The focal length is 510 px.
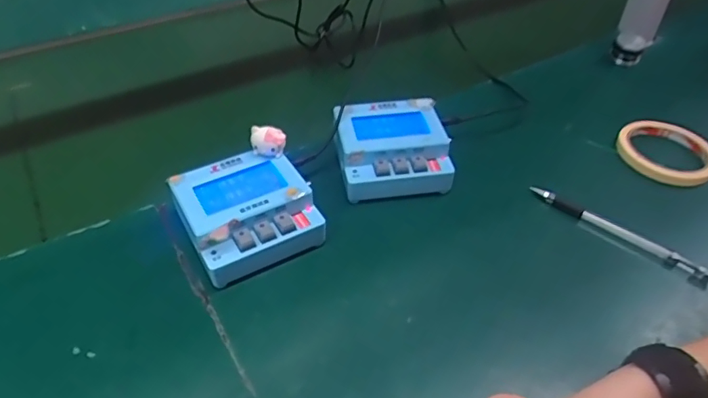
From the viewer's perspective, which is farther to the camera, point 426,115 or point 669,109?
point 669,109

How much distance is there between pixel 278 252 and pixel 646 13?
2.366 ft

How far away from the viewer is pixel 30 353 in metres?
0.365

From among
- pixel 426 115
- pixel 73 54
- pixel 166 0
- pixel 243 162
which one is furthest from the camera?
pixel 166 0

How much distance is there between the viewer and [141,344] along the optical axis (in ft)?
1.233

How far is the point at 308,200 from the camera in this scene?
17.06 inches

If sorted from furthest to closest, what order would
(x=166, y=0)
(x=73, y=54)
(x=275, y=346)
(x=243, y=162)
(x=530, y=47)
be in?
(x=530, y=47)
(x=166, y=0)
(x=73, y=54)
(x=243, y=162)
(x=275, y=346)

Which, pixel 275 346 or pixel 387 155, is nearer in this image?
pixel 275 346

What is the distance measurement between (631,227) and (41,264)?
67.3 cm

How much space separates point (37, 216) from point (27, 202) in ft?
0.084

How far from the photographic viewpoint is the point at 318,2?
907 mm

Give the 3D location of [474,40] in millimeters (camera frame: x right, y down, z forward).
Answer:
(225, -294, 952)

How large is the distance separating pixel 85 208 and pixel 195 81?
0.746 ft

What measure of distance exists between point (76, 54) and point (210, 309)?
0.431 meters

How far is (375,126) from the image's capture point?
0.498 metres

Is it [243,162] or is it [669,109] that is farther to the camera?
[669,109]

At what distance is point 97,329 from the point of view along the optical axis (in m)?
0.382

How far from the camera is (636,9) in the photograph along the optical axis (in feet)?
2.565

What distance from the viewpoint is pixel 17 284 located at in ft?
1.327

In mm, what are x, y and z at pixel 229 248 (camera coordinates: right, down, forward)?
(-98, 38, 401)

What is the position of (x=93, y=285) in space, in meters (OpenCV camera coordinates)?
(-0.208, 0.069, 0.408)

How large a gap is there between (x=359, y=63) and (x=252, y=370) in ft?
1.427

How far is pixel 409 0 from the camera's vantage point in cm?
102.8
